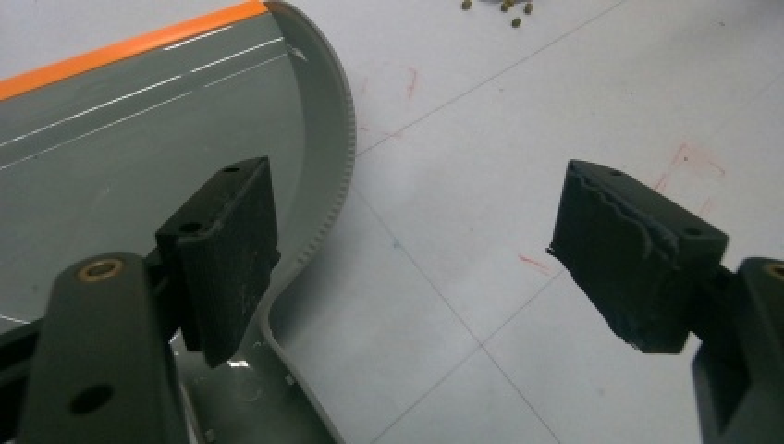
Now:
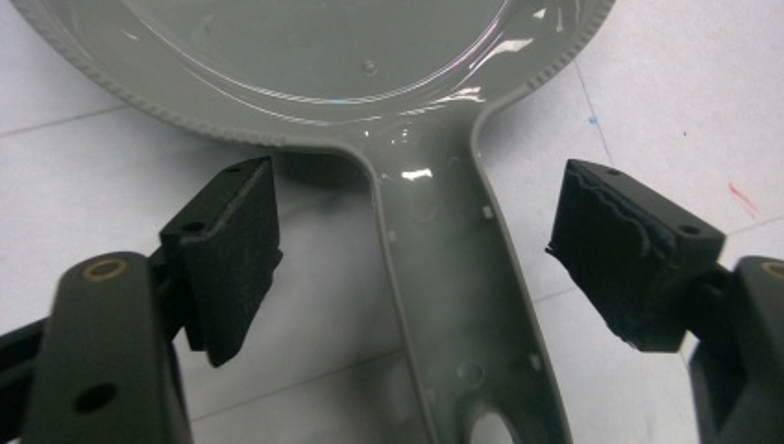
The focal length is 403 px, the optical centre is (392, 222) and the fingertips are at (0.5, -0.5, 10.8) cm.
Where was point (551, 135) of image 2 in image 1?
[366, 269]
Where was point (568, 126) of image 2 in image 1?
[377, 257]
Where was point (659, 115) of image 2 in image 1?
[447, 222]
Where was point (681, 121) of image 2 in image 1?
[465, 220]
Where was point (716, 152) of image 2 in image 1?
[500, 234]
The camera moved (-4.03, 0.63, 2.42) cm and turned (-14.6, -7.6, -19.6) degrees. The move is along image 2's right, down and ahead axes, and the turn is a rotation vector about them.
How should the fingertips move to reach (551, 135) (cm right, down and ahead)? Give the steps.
Match in image 1: (366, 269)
Lens distortion: small
Corrected for the turn = (366, 269) rotated by (14.6, 7.6, 19.6) degrees = (422, 165)
Parallax in x = 422 - 551 = -129 px
Pixels from centre = 422 - 392 = 30 px
Depth = (focal length · move right - pixels from centre · move ahead) / parallax = (403 · (-4.03) - 30 · 2.42) / (-129) = (-1624.09 - 72.6) / (-129) = -1696.69 / (-129) = 13.2 cm
Right of the camera = (x - centre x) · depth / focal length = (551 - 392) · 13.2 / 403 = 5.2 cm
Down from the camera = (y - centre y) · depth / focal length = (135 - 222) · 13.2 / 403 = -2.8 cm
From the fingertips = (right, down, depth) - fingertips = (5.2, -2.8, 13.2) - (0.5, -0.5, 10.8) = (4.7, -2.3, 2.4) cm
Is that point where the fingertips would close? no
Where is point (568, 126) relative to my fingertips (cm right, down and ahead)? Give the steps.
Match in image 1: (377, 257)
Lens distortion: small
Corrected for the turn = (377, 257) rotated by (14.6, 7.6, 19.6) degrees = (437, 157)
Parallax in x = 437 - 568 = -131 px
Pixels from centre = 437 - 392 = 45 px
Depth = (focal length · move right - pixels from centre · move ahead) / parallax = (403 · (-4.03) - 45 · 2.42) / (-131) = (-1624.09 - 108.9) / (-131) = -1732.99 / (-131) = 13.2 cm
Right of the camera = (x - centre x) · depth / focal length = (568 - 392) · 13.2 / 403 = 5.8 cm
Down from the camera = (y - centre y) · depth / focal length = (126 - 222) · 13.2 / 403 = -3.1 cm
From the fingertips = (right, down, depth) - fingertips = (5.8, -3.1, 13.2) - (0.5, -0.5, 10.8) = (5.3, -2.6, 2.4) cm
Is that point where the fingertips would close? no
